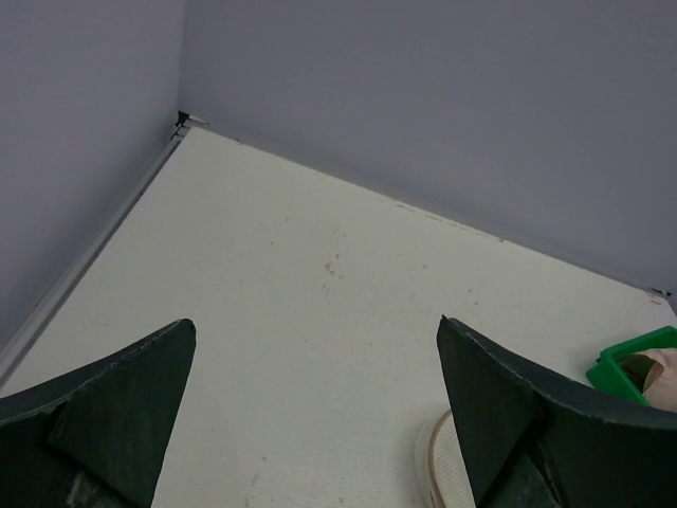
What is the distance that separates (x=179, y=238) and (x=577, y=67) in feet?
2.199

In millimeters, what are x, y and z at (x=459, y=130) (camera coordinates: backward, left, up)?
(-749, -208, 231)

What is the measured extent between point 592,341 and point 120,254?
79.6 cm

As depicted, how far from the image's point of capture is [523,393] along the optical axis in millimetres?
84

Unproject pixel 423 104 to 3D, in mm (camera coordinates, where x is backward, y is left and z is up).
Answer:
(-721, -137, 269)

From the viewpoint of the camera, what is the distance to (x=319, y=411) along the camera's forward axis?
0.487 meters

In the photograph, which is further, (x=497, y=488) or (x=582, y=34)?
(x=582, y=34)

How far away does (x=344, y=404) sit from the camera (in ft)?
1.649

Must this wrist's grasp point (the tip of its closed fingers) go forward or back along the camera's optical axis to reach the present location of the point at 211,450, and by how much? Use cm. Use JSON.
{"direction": "forward", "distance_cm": 27.1}

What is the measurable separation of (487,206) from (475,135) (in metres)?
0.166

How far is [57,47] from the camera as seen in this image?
38.2cm

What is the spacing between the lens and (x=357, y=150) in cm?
79.8

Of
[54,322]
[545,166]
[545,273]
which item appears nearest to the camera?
[54,322]

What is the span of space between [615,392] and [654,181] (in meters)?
0.416

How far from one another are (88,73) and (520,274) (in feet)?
2.499

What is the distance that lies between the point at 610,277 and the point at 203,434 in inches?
36.71

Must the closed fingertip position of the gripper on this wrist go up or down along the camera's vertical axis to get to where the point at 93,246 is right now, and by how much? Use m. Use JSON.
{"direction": "up", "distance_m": 0.039}

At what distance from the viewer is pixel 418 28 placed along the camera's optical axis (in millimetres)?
639

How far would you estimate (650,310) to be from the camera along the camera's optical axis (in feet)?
2.913

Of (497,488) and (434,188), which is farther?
(434,188)

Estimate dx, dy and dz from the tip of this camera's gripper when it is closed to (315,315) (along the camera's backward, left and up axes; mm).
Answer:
(-427, 33, -57)

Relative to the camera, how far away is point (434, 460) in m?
0.447

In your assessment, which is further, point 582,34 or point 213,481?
point 582,34

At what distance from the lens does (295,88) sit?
28.57 inches

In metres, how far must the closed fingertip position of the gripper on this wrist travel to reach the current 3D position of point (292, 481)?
0.351

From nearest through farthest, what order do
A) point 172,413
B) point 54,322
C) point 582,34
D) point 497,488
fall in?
point 497,488
point 172,413
point 54,322
point 582,34

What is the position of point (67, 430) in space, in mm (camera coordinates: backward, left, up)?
(-76, 52, -32)
